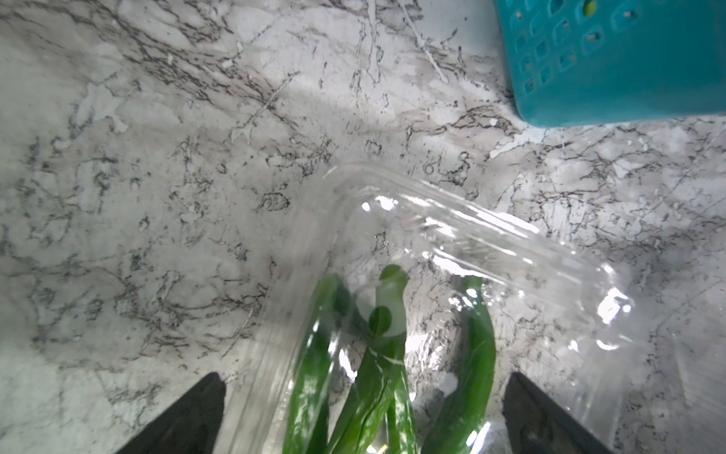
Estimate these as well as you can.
From where the camera sits, does the spot at pixel column 47, row 294 lie nearer than the spot at pixel column 369, row 453? Answer yes or no. -> yes
How far is the spot at pixel column 47, row 294 from the spot at pixel column 162, row 82? Reply in plain English. -> From the spot at pixel column 47, row 294 to the spot at pixel column 162, row 82 it is 9.8 cm.
Depth estimate for the spot at pixel column 265, row 368, please. Reply in plain English. -> The distance between the lens and the spot at pixel column 265, row 368 is 13.7 cm.
Depth to the spot at pixel column 159, row 246, please. Reply in plain English. -> The spot at pixel column 159, row 246 appears at a camera distance of 12.6 cm.
The spot at pixel column 162, row 82: less than 30 cm from camera? Answer yes or no. -> yes
From the camera, how far is the spot at pixel column 98, row 15? Reply in plain English. -> The estimated depth of the spot at pixel column 98, row 15 from the camera is 11.8 cm.
